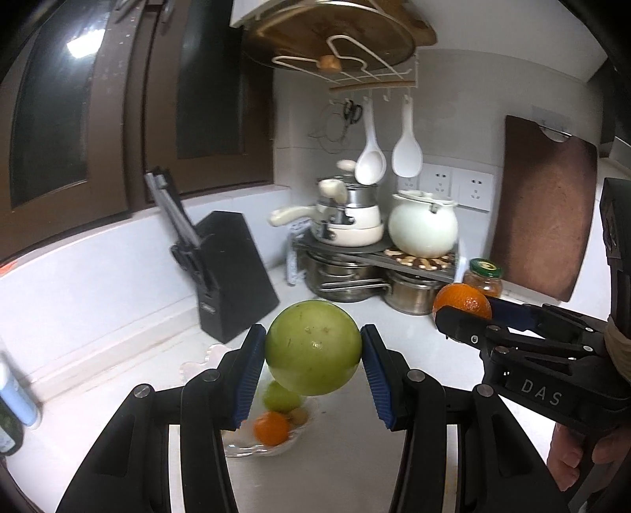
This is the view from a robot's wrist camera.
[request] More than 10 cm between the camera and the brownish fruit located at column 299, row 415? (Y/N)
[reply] Y
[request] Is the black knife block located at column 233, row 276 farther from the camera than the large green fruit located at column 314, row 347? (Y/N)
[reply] Y
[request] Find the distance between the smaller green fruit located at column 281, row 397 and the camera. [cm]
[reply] Around 27.1 cm
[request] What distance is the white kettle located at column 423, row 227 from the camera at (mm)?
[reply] Around 438 mm
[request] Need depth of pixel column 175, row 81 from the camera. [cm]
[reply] Around 33.4 cm
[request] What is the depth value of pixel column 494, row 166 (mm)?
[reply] Around 407 mm
